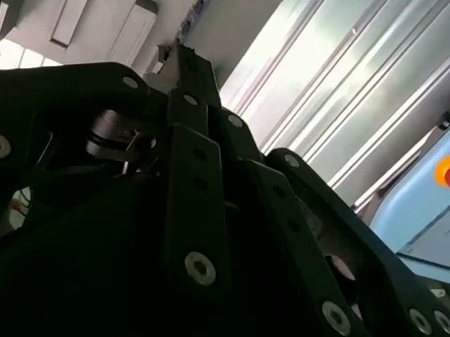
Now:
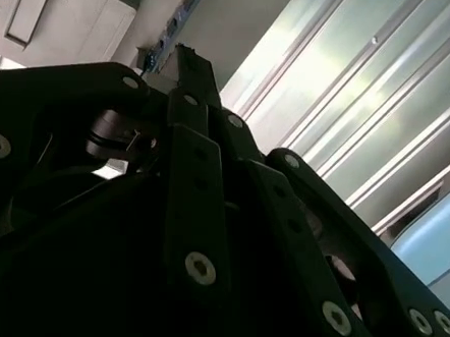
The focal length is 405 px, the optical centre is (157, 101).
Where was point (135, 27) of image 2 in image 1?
[156, 29]
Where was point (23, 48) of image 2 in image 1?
[64, 50]
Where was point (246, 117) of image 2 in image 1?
[251, 100]
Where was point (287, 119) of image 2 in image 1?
[285, 100]
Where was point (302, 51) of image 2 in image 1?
[294, 42]
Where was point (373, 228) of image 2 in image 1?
[365, 193]
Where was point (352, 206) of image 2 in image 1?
[346, 174]
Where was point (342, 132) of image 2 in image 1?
[333, 110]
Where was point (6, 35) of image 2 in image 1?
[51, 40]
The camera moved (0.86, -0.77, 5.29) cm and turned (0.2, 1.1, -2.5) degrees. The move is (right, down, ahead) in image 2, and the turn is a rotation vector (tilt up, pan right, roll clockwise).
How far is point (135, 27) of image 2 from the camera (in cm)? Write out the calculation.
Match in image 1: (156, 29)
Lens distortion: small
With the camera's turn undone = (156, 29) rotated by (-0.2, -1.1, 2.5) degrees = (151, 30)
Shift in x = 151 − 135 = 16 px
Pixels from centre = 151 − 157 = -6 px
Depth = (focal length × move right − pixels from centre × move ahead) / shift = (405 × 0.86 − (-6) × 5.29) / 16 = (348.3 − (-31.74)) / 16 = 380.04 / 16 = 23.8 cm
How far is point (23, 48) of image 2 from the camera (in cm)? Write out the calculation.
Match in image 1: (64, 50)
Lens distortion: small
With the camera's turn undone = (64, 50) rotated by (-0.2, -1.1, 2.5) degrees = (58, 47)
Shift in x = 58 − 23 = 35 px
Pixels from centre = 58 − 157 = -99 px
Depth = (focal length × move right − pixels from centre × move ahead) / shift = (405 × 0.86 − (-99) × 5.29) / 35 = (348.3 − (-523.71)) / 35 = 872.01 / 35 = 24.9 cm
